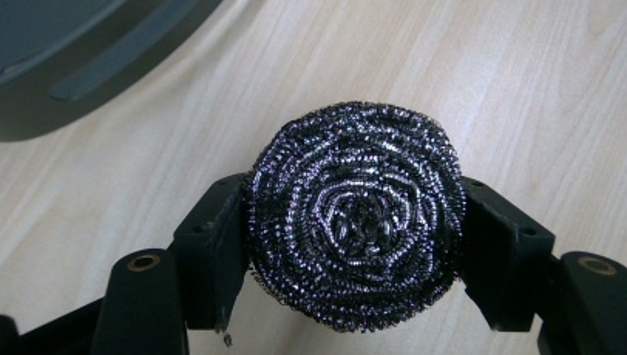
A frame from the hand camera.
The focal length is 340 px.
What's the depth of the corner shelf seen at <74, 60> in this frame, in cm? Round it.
12 cm.
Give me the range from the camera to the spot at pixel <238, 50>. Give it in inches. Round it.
6 in.
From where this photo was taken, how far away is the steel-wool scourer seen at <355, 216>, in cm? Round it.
8 cm.
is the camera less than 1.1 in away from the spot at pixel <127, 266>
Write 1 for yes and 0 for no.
0
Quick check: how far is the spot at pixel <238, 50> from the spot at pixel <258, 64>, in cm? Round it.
1 cm.
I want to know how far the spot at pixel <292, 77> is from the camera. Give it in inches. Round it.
6 in.
